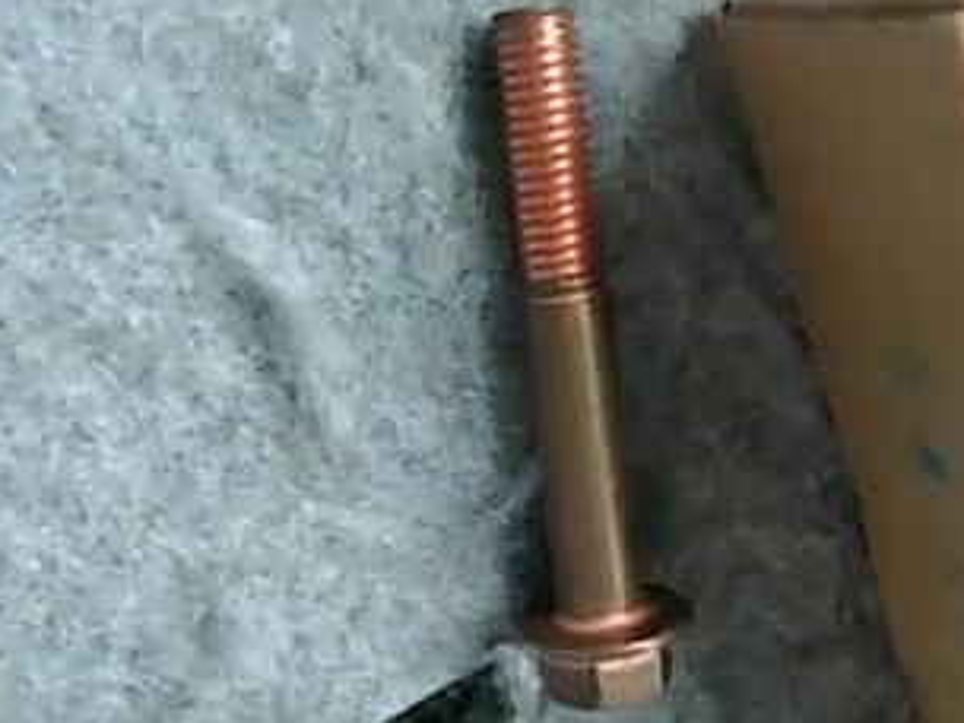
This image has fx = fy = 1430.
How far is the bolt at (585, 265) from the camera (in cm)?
15.2
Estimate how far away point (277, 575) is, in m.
0.160
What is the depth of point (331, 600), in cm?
16.3
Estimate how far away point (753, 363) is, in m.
0.169
